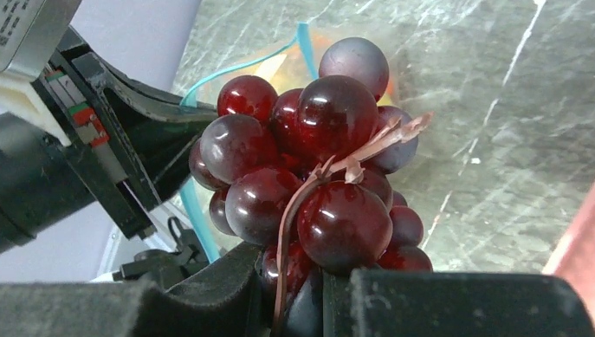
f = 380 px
(1) Of point <436, 223> and point <139, 18>, which lies nearer to the camera?
(1) point <139, 18>
(2) point <436, 223>
Solution: (2) point <436, 223>
(2) What depth would a depth sensor at the camera report for point <264, 125>?
(1) 16.5 cm
(2) 35.4 cm
(3) 11.2 cm
(4) 24.1 cm
Solution: (3) 11.2 cm
(3) If I'm looking through this camera, how far away is point <574, 254>?
(1) 3.2 cm
(2) 30.1 cm
(3) 6.7 cm
(4) 14.2 cm
Solution: (2) 30.1 cm
(4) In this picture, how far from the camera is point <123, 55>?
(1) 61.2 cm
(2) 34.6 cm
Solution: (1) 61.2 cm
(5) Work out how far point <106, 17> is from the camera's viewpoint.
(1) 33.2 cm
(2) 57.5 cm
Solution: (2) 57.5 cm
(6) Checking: how far is point <170, 210> from my camera right now?
(1) 60.9 cm
(2) 43.3 cm
Solution: (1) 60.9 cm
(7) How far are point <436, 223> and point <574, 254> from each other?
(1) 2.7 cm
(2) 7.3 cm
(3) 12.0 cm
(4) 4.4 cm
Solution: (3) 12.0 cm
